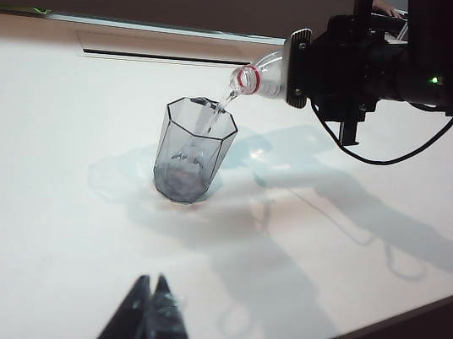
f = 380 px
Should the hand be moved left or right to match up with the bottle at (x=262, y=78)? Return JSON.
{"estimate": "right"}
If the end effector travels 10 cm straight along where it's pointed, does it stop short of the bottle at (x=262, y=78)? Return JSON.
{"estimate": true}
